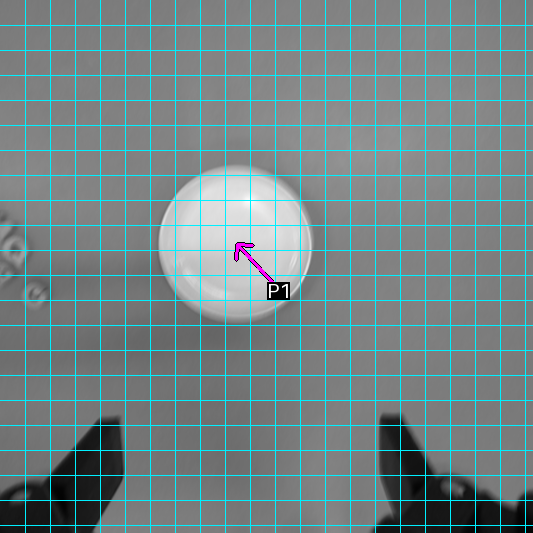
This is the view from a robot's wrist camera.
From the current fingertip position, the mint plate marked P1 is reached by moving 0.04 metres to the left, 0.04 metres up and 0.43 metres forward.
